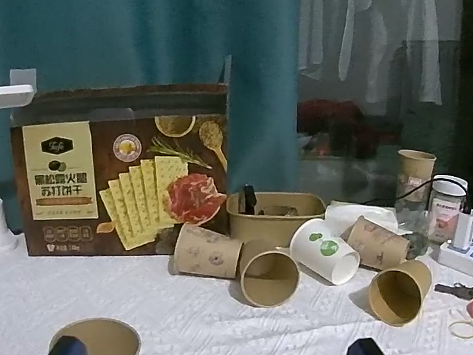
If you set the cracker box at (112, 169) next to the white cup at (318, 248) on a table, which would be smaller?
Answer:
white cup
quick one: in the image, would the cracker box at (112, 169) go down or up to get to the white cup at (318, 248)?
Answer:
down
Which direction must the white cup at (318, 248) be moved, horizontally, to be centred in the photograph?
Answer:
left
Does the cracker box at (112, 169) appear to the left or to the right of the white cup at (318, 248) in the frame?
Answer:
left
